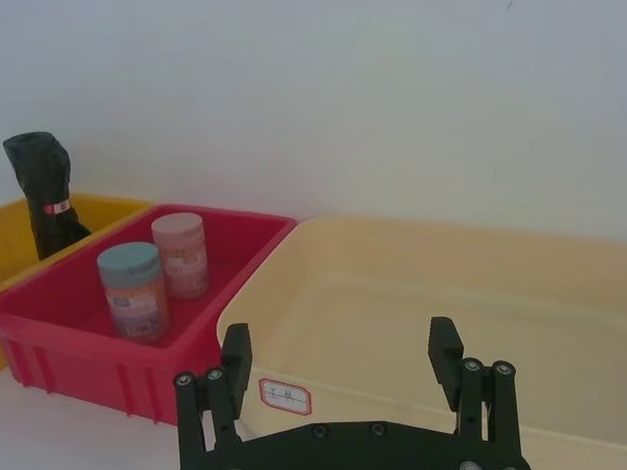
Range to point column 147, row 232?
About 0.48 meters from the camera.

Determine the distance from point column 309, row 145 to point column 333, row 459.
They're about 0.37 meters apart.

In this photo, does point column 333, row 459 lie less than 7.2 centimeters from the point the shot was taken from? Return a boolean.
False

